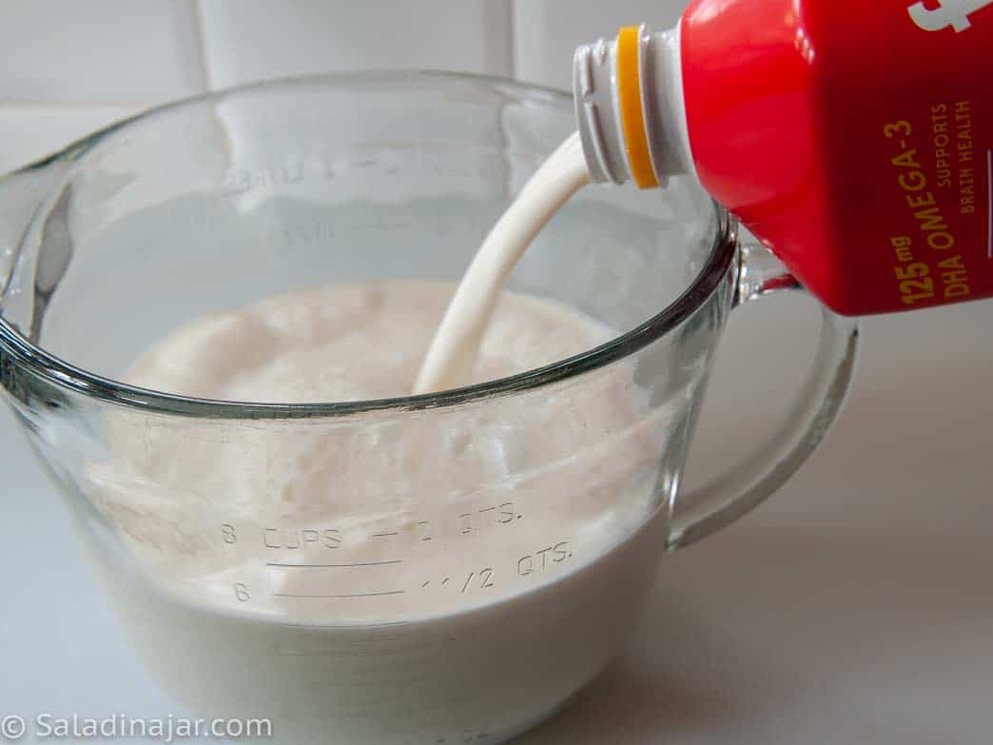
The camera depth at the yellow cap ring is 16.6 inches.
Measured end to end, the yellow cap ring is approximately 1.5 inches.
